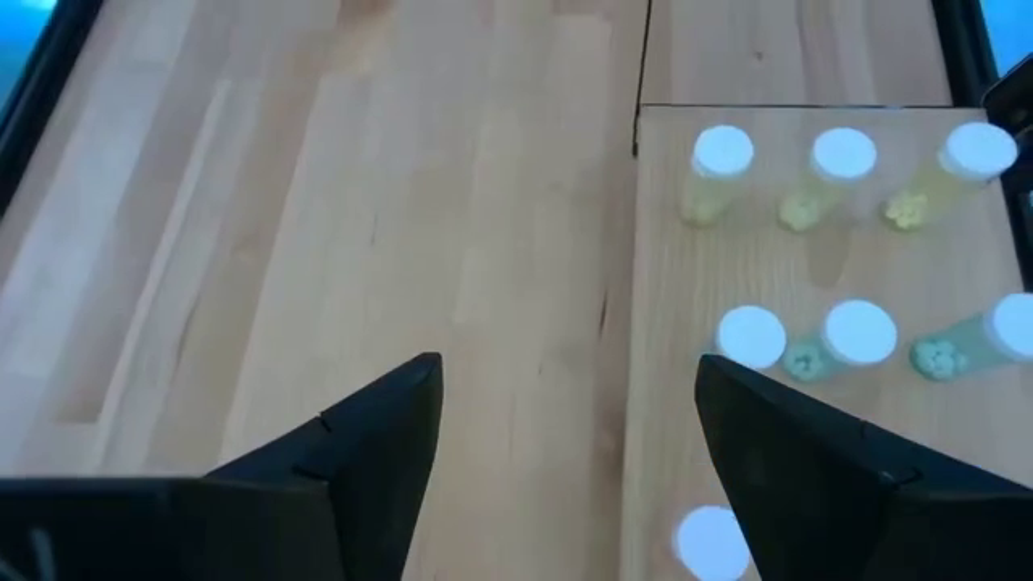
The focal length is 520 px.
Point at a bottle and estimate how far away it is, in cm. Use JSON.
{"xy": [844, 154], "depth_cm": 23.6}
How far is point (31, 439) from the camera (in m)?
0.35
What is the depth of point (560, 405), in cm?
32.1
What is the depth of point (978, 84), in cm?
35.6
